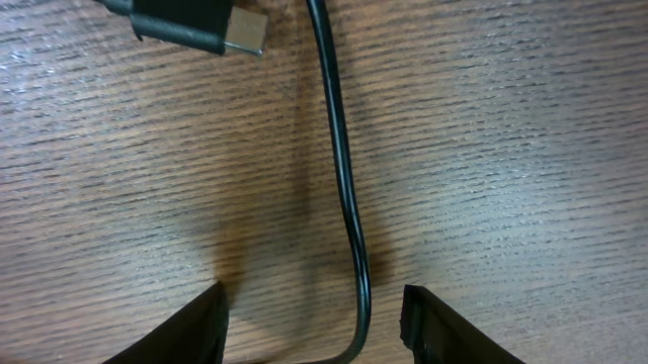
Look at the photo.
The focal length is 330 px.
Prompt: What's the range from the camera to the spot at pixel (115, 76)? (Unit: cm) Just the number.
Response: 6.7

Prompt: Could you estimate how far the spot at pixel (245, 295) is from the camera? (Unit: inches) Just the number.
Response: 3.9

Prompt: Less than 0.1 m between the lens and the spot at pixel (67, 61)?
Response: Yes

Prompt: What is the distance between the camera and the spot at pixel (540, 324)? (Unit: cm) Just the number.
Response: 12.5

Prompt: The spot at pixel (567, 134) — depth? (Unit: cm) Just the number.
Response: 8.8

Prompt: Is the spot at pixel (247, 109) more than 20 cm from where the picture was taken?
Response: No

